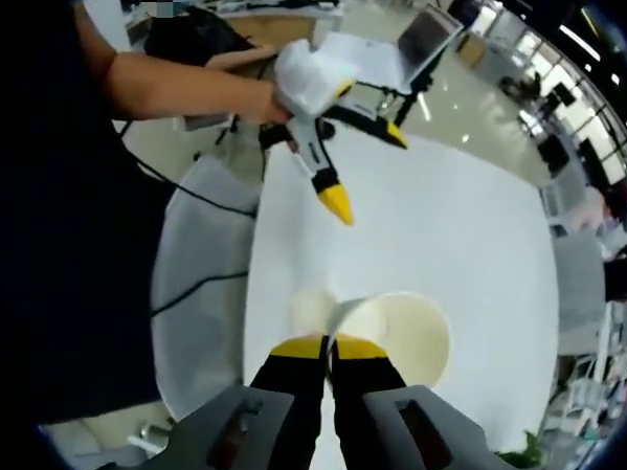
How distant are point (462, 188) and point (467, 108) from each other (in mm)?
2952

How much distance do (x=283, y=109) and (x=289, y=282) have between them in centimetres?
30.0

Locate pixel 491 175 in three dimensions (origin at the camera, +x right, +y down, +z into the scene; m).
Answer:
(0.644, -0.222, 0.596)

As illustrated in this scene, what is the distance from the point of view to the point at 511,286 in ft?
1.524

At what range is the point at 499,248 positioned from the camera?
49.9 centimetres

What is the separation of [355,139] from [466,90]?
12.191 feet

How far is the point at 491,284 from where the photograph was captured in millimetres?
458

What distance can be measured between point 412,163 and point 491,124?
3292 mm

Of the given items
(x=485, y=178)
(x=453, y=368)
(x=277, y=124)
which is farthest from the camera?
(x=485, y=178)

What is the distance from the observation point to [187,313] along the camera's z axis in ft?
0.992

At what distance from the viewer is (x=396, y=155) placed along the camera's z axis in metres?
0.546

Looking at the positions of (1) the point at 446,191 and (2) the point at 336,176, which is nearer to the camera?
(2) the point at 336,176

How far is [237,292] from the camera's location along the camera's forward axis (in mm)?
418

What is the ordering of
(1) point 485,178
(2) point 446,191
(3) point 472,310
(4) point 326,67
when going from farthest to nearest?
(1) point 485,178 → (2) point 446,191 → (3) point 472,310 → (4) point 326,67

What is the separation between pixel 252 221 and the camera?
0.461 m

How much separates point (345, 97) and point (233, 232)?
12.22 inches

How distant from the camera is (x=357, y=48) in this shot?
0.499 m

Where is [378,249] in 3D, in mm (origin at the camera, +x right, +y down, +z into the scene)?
(136, 31, 453)

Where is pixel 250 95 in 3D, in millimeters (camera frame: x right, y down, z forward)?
(-77, -164, 218)

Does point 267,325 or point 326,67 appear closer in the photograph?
point 326,67

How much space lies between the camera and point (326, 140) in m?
0.532

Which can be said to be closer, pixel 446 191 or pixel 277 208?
pixel 277 208

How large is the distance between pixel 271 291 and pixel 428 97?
9.580ft
